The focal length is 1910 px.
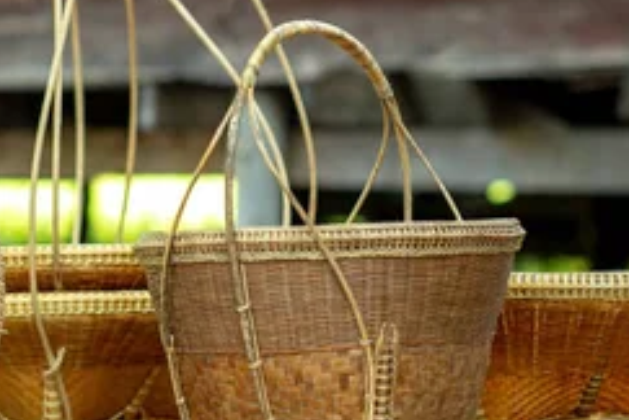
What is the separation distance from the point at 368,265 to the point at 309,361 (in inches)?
6.5

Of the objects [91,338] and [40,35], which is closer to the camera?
[91,338]

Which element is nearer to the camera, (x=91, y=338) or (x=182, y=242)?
(x=182, y=242)

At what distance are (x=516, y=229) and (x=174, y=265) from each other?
51cm

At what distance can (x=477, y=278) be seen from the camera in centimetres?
284

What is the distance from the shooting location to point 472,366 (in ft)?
9.58

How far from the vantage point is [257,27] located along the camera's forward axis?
754 centimetres

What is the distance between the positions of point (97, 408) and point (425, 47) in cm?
410

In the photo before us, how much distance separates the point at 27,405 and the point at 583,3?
13.4 feet

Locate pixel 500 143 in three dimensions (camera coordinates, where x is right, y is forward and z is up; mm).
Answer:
(632, 6543, 226)

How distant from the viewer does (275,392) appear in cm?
277

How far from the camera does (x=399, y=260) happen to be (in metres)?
2.72

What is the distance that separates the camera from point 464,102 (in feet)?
20.9

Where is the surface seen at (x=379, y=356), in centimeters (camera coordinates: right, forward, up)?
(9, 273, -21)

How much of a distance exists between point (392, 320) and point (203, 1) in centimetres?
515

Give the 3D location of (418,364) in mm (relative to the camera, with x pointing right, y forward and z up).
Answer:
(148, 2788, -222)

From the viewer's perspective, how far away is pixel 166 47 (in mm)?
7831

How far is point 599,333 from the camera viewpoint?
3292 mm

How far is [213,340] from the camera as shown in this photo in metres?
2.79

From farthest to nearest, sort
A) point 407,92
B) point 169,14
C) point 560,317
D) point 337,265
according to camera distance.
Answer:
point 169,14
point 407,92
point 560,317
point 337,265

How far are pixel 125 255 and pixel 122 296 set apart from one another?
0.19 metres

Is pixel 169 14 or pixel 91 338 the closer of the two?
pixel 91 338

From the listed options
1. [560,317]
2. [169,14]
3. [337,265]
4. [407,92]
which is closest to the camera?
[337,265]
